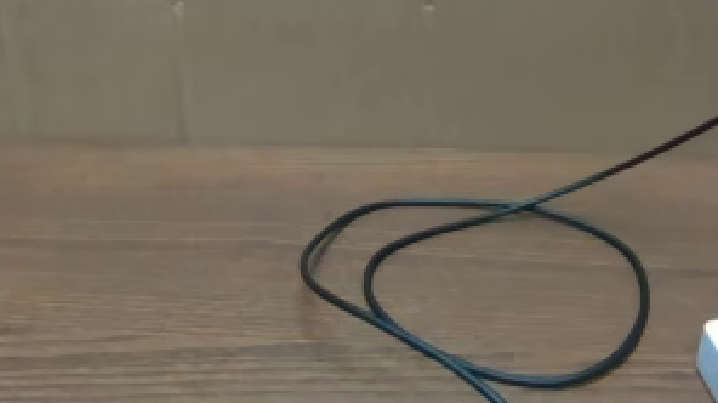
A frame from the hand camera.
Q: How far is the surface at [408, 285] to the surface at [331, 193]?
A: Just about 5.0 inches.
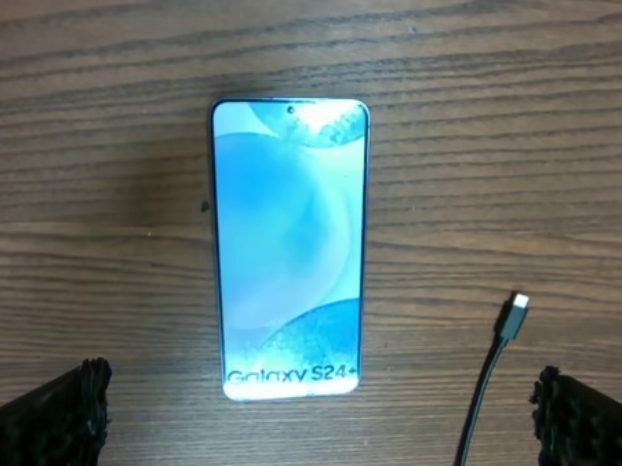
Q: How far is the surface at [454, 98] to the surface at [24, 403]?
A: Just about 8.5 inches.
